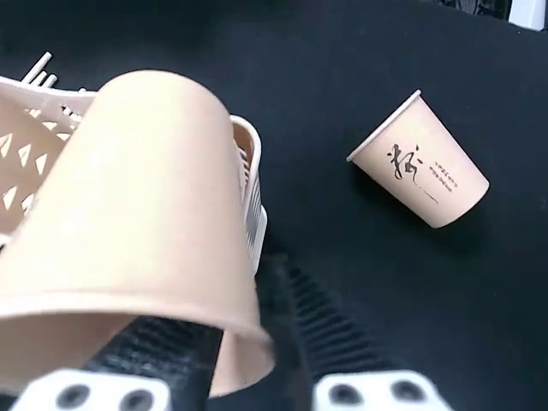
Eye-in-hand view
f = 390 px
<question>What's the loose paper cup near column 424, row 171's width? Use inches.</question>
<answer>Somewhere near 2.2 in.</answer>
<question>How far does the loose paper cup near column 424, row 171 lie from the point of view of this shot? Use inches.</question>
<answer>It's 10.3 in away.</answer>
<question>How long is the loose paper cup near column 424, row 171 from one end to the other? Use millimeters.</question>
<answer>It's about 83 mm long.</answer>
